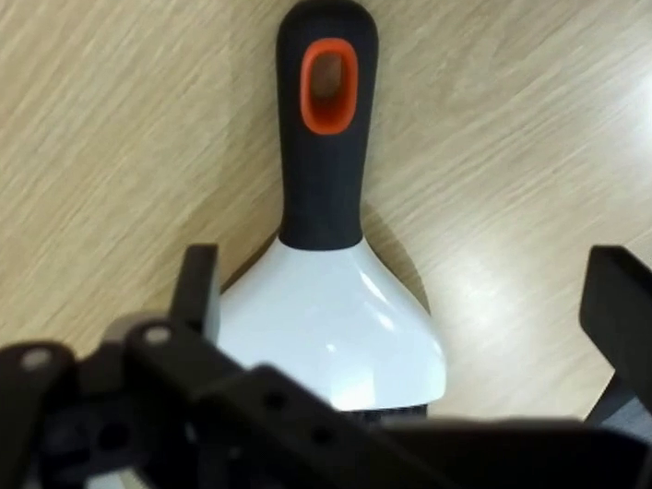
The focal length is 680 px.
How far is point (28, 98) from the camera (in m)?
0.271
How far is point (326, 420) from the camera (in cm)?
8.8
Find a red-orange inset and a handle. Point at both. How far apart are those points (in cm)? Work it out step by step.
Red-orange inset: pixel (329, 111), depth ≈ 25.2 cm
Handle: pixel (326, 46), depth ≈ 23.7 cm
Offset across the image ≈ 2.1 cm
Depth offset = 25.2 − 23.7 = 1.5 cm
Distance = √(offset across the image² + depth offset²) = √(2.1² + 1.5²) = 2.6 cm
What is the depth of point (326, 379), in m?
0.346
